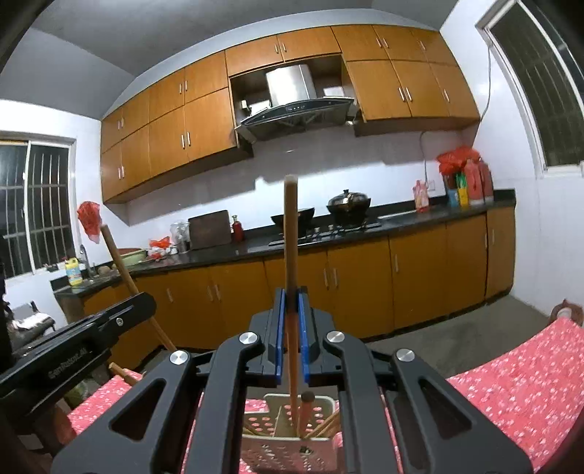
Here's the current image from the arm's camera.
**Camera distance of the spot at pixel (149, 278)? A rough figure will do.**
It's about 1.5 m away.

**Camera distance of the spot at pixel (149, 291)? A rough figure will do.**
It's about 1.5 m away.

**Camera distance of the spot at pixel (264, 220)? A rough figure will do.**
It's about 1.9 m away.

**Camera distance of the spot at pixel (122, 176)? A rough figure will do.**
It's about 1.7 m away.

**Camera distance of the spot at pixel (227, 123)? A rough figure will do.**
It's about 1.5 m away.

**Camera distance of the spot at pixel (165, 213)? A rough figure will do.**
It's about 2.0 m away.

